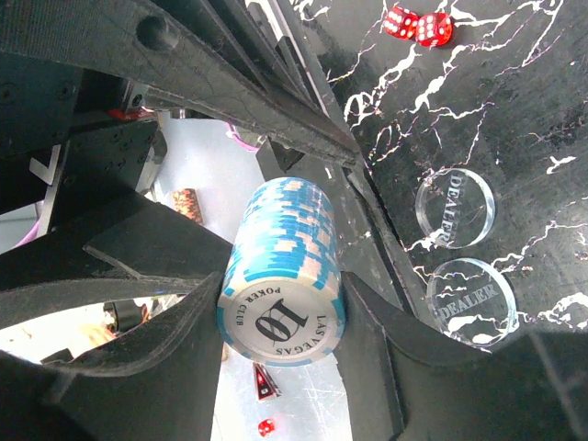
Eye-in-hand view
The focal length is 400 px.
Prompt: What's the depth to point <85, 197>?
a) 15.4 cm
b) 7.1 cm
Response: a) 15.4 cm

Prompt: Camera distance of point <389, 90>?
a) 47.7 cm
b) 22.2 cm
c) 15.2 cm
d) 32.6 cm
Response: d) 32.6 cm

Prompt: Say which is more distant from the camera: point <100, 146> or point <532, 349>.
a) point <100, 146>
b) point <532, 349>
Response: a) point <100, 146>

Prompt: What distance separates point <208, 33> from point <323, 208>?
a) 7.5 cm
b) 15.7 cm
Response: a) 7.5 cm

